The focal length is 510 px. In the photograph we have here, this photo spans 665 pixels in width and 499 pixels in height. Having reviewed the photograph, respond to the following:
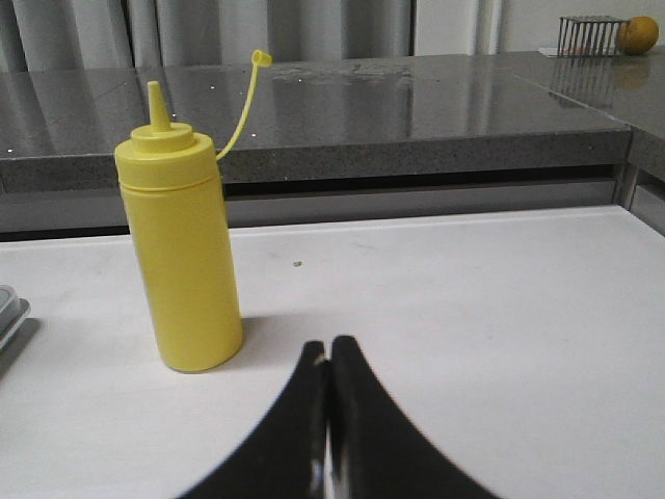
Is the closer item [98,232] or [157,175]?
[157,175]

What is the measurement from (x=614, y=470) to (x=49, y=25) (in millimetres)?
1208

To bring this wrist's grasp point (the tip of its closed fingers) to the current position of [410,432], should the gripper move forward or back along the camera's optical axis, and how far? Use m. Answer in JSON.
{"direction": "back", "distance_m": 0.036}

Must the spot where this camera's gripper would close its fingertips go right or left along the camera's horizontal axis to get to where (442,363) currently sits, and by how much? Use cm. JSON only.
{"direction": "right", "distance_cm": 8.0}

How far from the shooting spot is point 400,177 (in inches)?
23.85

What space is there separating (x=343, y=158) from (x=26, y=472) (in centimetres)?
38.8

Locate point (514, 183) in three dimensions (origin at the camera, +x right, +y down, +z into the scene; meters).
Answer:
(0.216, -0.063, 0.600)

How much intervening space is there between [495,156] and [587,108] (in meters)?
0.18

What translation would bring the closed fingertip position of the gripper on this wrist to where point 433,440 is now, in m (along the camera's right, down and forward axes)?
(0.061, 0.093, 0.200)

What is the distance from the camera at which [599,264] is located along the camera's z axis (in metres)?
0.49

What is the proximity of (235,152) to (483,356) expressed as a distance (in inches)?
12.77

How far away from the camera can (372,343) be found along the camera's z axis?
40.2 cm

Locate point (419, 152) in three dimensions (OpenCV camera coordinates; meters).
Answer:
(0.097, -0.092, 0.556)

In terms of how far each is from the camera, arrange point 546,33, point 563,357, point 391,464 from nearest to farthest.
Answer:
point 391,464, point 563,357, point 546,33

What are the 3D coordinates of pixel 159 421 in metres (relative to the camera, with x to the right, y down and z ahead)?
(-0.112, 0.121, 0.339)

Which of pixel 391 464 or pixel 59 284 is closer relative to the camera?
pixel 391 464

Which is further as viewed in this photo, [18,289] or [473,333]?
[18,289]

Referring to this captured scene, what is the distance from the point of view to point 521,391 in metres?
0.35

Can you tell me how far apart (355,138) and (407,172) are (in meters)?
0.07

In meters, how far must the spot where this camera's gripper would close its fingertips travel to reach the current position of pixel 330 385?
0.02

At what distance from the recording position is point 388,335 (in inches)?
16.17

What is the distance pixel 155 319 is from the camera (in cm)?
36.8

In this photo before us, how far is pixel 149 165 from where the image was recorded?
30.6 cm

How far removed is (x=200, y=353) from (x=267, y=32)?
878mm

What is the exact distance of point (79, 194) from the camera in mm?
572

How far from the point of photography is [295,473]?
0.07 m

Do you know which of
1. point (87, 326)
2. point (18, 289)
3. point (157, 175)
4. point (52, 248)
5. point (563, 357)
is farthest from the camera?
point (52, 248)
